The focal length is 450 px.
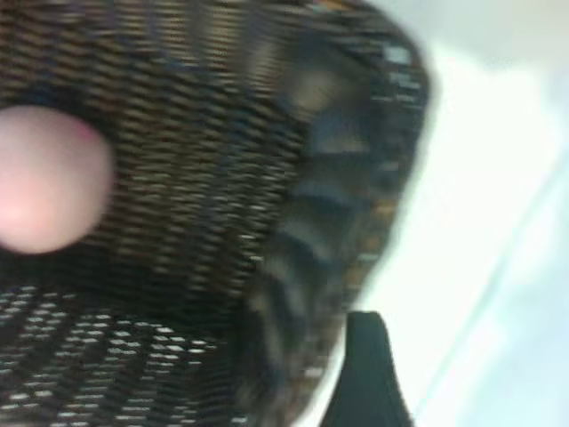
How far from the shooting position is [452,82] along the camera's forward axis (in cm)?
26.9

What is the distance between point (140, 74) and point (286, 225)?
111 millimetres

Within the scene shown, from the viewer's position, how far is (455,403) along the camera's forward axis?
27.6cm

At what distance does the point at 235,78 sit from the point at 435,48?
0.121m

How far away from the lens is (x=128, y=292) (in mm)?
266

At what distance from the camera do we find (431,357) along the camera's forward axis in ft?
0.903

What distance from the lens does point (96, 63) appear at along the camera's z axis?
24.3 centimetres

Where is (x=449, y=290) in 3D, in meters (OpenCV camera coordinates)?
(0.096, 0.052, 0.273)

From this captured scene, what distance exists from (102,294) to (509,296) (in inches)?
9.40

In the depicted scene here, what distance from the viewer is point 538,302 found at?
27.2cm

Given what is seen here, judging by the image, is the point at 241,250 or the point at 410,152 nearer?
the point at 410,152

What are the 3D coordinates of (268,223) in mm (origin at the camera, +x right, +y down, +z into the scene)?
(-11, 11, 256)

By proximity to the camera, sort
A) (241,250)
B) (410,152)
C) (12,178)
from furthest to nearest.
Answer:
(241,250) > (12,178) > (410,152)

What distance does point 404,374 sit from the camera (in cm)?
27.6

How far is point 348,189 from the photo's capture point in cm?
19.1

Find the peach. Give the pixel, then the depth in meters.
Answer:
(50, 177), 0.211 meters

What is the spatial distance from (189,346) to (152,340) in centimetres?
2.1

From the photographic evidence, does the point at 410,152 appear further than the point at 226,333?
No
